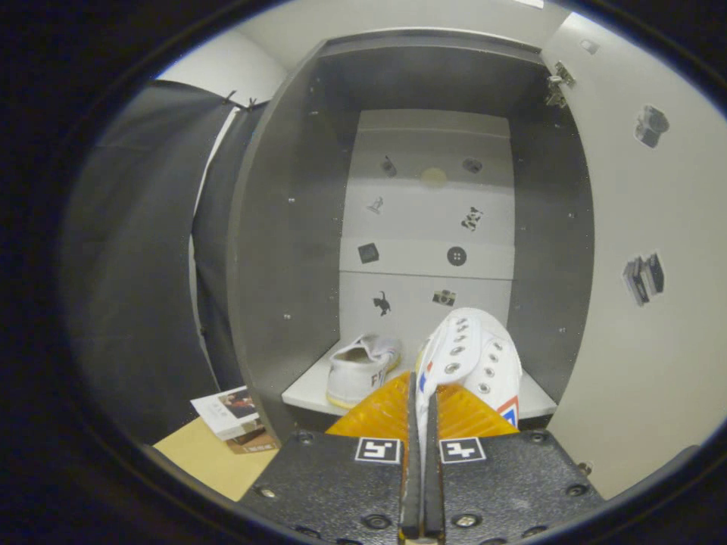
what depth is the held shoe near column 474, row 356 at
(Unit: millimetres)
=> 129
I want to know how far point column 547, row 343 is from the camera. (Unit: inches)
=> 9.9
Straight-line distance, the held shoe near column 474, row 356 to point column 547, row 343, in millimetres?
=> 221
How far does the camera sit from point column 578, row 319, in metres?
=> 0.185
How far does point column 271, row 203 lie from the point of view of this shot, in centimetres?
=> 25.5
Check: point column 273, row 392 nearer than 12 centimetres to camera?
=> Nope
